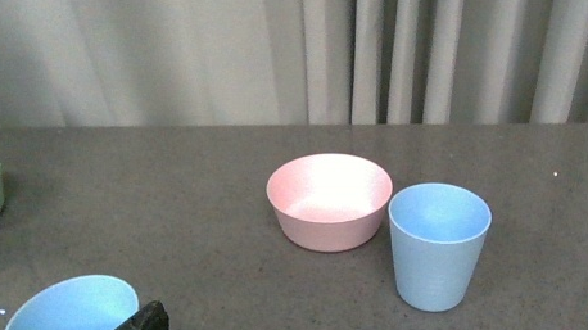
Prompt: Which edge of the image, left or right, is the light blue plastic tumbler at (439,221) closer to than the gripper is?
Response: Right.

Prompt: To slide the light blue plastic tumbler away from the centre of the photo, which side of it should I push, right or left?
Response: Left.

